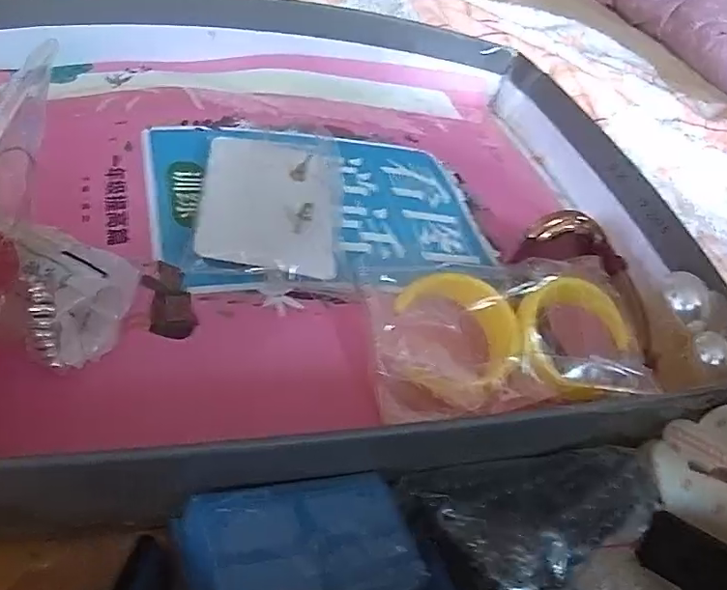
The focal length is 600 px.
Query: Am I right that the spot at pixel column 289, row 379 is closer to the camera than the blue box at column 305, row 577, or not?
Result: no
Query: Am I right that the spot at pixel column 45, row 15 is closer to the camera than the spot at pixel column 436, row 348, or not?
Result: no
Query: Depth estimate for the spot at pixel column 550, row 267, please.
Result: About 17.7 centimeters.
Query: Quick sanity check: the spot at pixel column 124, row 255 more than 30 centimeters out from the camera?
Result: no
Query: Please compute the straight-line distance between the spot at pixel column 124, row 255 and the blue box at column 305, row 577.
Result: Just about 11.0 centimeters.
